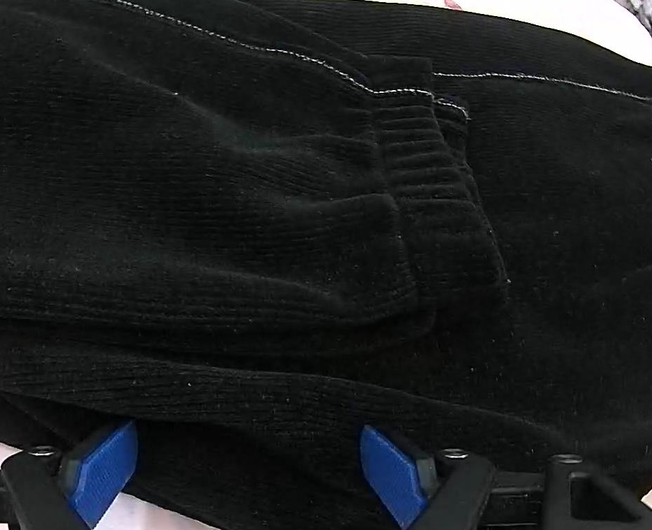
**Question:** What's the camera depth reading for point column 447, row 77?
A) 0.251 m
B) 0.487 m
**Answer:** A)

**Question:** Guess how far point column 312, row 511 is from the lens.
A) 0.486 m
B) 0.138 m
C) 0.073 m
D) 0.259 m
**Answer:** B)

**Question:** What's the spatial distance between point column 572, row 384 and point column 456, row 526?
A) 0.048 m
B) 0.083 m
C) 0.145 m
**Answer:** C)

**Question:** Judge whether point column 456, row 526 lies more than 0.03 m away from the camera.
A) Yes
B) No
**Answer:** A)

**Question:** At what distance from the camera does point column 465, row 61 appear?
A) 0.261 m
B) 0.840 m
C) 1.507 m
D) 0.468 m
**Answer:** A)

